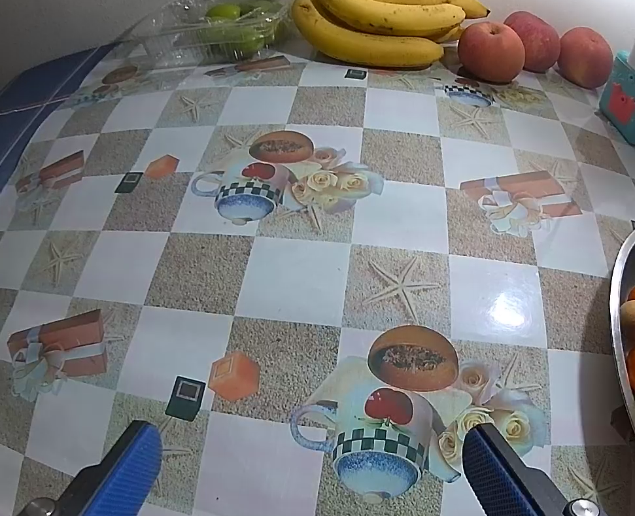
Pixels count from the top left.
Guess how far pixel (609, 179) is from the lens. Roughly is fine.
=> 30 centimeters
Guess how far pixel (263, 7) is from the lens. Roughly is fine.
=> 42 centimeters
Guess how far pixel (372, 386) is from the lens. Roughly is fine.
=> 22 centimeters
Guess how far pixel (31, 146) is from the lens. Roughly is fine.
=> 38 centimeters
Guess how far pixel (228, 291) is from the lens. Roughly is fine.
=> 26 centimeters
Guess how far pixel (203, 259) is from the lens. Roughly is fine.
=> 27 centimeters
